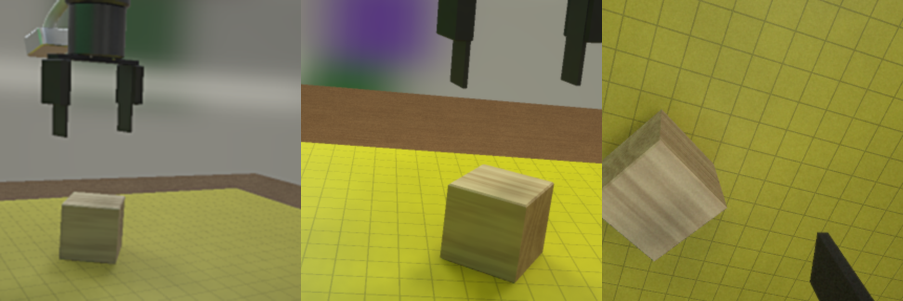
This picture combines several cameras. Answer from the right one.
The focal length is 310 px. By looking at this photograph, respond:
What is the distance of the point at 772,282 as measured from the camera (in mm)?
314

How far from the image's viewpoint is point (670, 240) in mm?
194

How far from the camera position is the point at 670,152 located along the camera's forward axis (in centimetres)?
17.0

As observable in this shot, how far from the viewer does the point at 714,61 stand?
0.703ft

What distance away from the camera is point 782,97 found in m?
0.238

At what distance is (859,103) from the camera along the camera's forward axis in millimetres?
256
